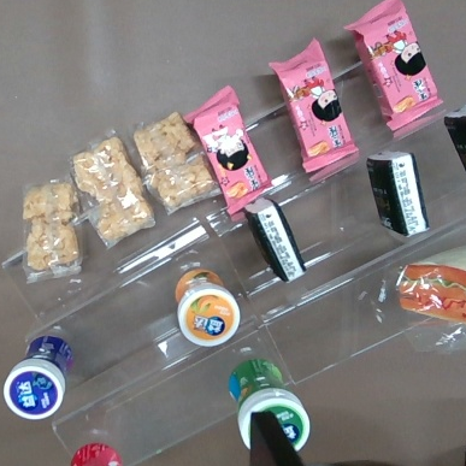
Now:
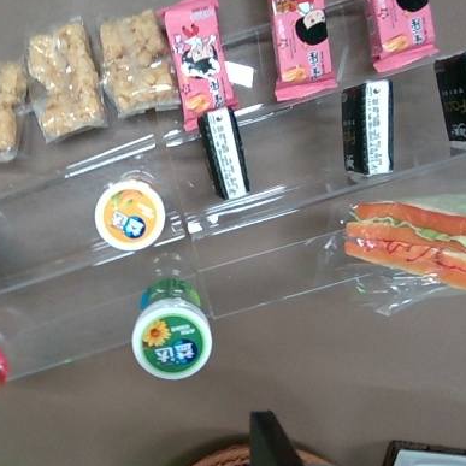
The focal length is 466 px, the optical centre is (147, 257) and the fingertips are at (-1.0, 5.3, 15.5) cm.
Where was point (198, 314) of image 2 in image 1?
[292, 400]
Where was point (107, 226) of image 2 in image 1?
[191, 330]
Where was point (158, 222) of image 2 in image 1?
[235, 317]
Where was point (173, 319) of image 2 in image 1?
[274, 409]
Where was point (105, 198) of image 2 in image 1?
[185, 306]
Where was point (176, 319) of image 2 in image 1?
[276, 409]
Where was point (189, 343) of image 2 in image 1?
[290, 426]
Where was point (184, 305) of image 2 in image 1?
[279, 394]
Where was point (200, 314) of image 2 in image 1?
[294, 399]
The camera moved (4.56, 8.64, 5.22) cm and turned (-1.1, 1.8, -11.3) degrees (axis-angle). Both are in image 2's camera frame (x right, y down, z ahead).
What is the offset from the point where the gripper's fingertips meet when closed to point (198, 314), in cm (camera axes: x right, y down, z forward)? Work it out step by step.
Match in image 1: (292, 400)
Lens distortion: small
Corrected for the turn = (292, 400) rotated by (1.1, -1.8, 11.3) degrees = (246, 413)
Parallax in y = 413 - 314 = 99 px
Pixels from centre = 413 - 257 = 156 px
Depth = (focal length · move down - pixels from centre · move ahead) / parallax = (466 · 8.64 - 156 · 5.22) / 99 = (4026.24 - 814.32) / 99 = 3211.92 / 99 = 32.4 cm
Right of the camera = (x - centre x) · depth / focal length = (198 - 147) · 32.4 / 466 = 3.5 cm
Down from the camera = (y - centre y) · depth / focal length = (314 - 257) · 32.4 / 466 = 4.0 cm
Offset = (right, down, depth) - fingertips = (3.5, 4.0, 32.4) - (-1.0, 5.3, 15.5) = (4.5, -1.3, 16.9) cm
Would the fingertips close on that exact spot? no
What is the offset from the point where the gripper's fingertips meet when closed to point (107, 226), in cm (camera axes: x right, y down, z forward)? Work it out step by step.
Match in image 1: (191, 330)
Lens distortion: small
Corrected for the turn = (191, 330) rotated by (1.1, -1.8, 11.3) degrees = (162, 327)
Parallax in y = 327 - 226 = 101 px
Pixels from centre = 327 - 257 = 70 px
Depth = (focal length · move down - pixels from centre · move ahead) / parallax = (466 · 8.64 - 70 · 5.22) / 101 = (4026.24 - 365.4) / 101 = 3660.84 / 101 = 36.2 cm
Right of the camera = (x - centre x) · depth / focal length = (107 - 147) · 36.2 / 466 = -3.1 cm
Down from the camera = (y - centre y) · depth / focal length = (226 - 257) · 36.2 / 466 = -2.4 cm
Offset = (right, down, depth) - fingertips = (-3.1, -2.4, 36.2) - (-1.0, 5.3, 15.5) = (-2.1, -7.7, 20.7) cm
Would the fingertips close on that exact spot? no
